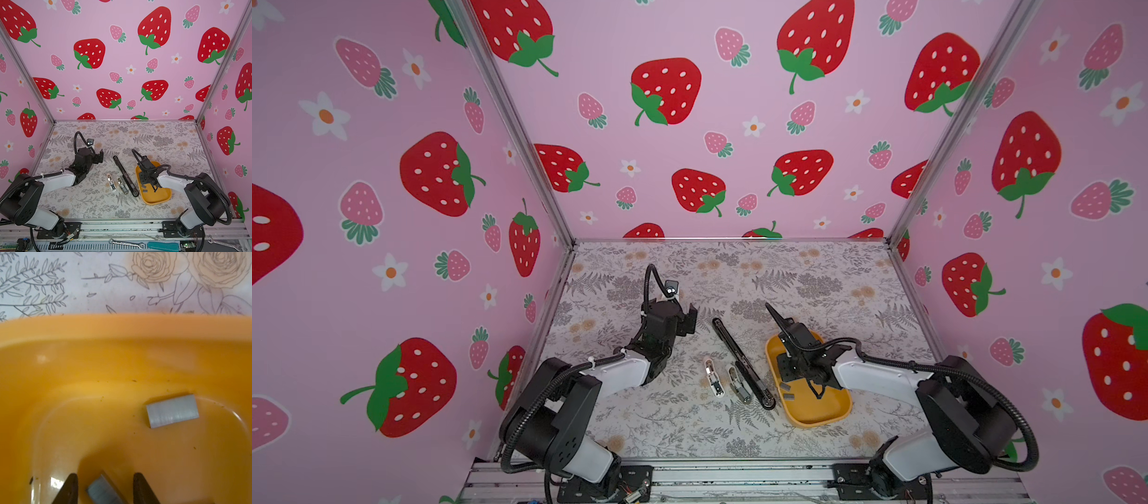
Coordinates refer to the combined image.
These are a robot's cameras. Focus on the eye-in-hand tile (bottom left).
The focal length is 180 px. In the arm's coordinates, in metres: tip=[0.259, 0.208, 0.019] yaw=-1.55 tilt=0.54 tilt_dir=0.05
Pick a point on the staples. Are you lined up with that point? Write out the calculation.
Staples: at (172, 411)
Where the gripper would land: (103, 481)
Gap right in the picture: about 0.038 m
Gap up in the picture: about 0.036 m
Picture right, in the arm's axes = (cos(yaw), sin(yaw)) = (cos(-1.55), sin(-1.55)) = (0.021, -1.000)
Picture up, in the arm's axes = (-sin(yaw), cos(yaw)) = (1.000, 0.021)
Move = gap right * picture right + gap up * picture up = 0.038 * (0.021, -1.000) + 0.036 * (1.000, 0.021) = (0.037, -0.037) m
Target = tip + move = (0.259, 0.208) + (0.037, -0.037) = (0.296, 0.171) m
Distance to move = sqrt(0.037^2 + (-0.037)^2) = 0.052 m
Lined up (within 0.02 m)? 0.052 >= 0.02, so no
